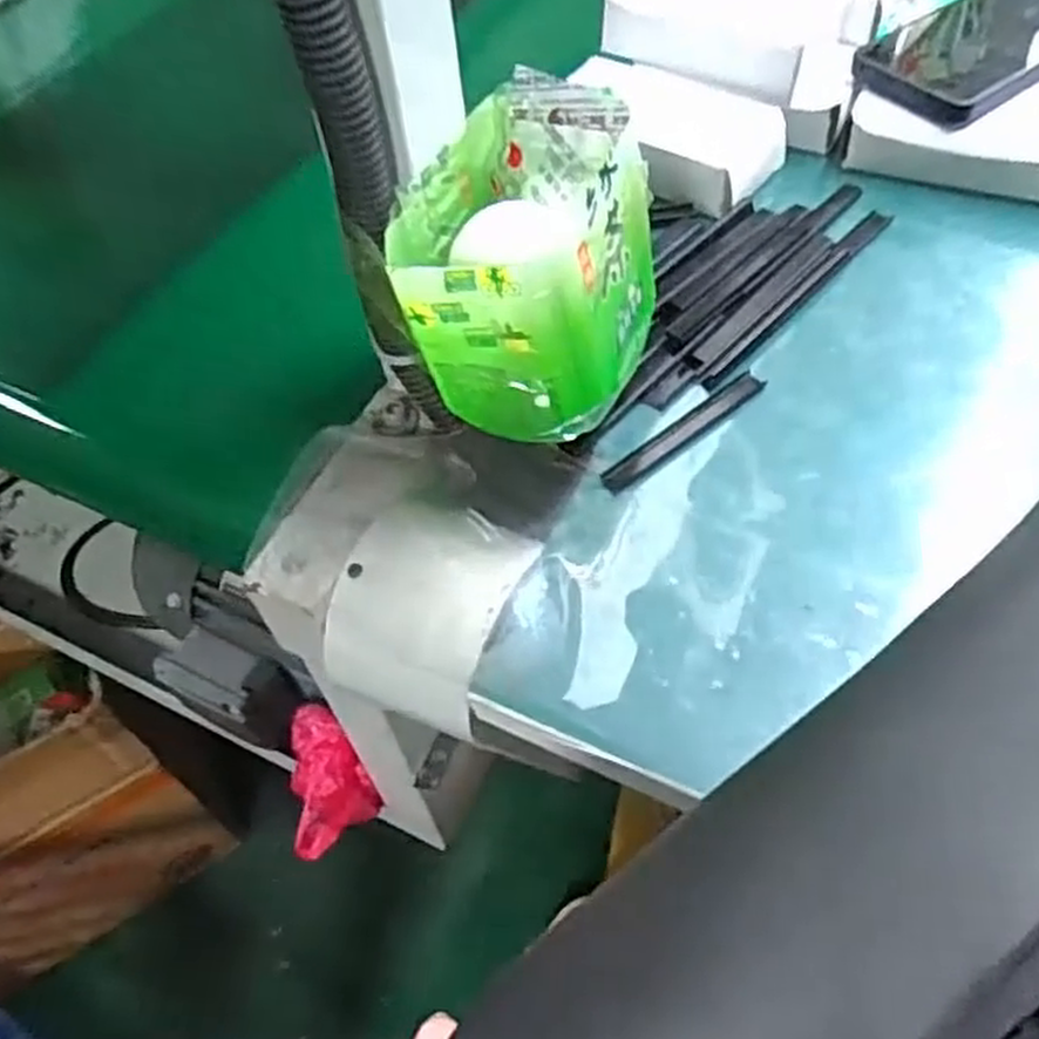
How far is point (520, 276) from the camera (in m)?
0.331
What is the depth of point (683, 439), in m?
0.425
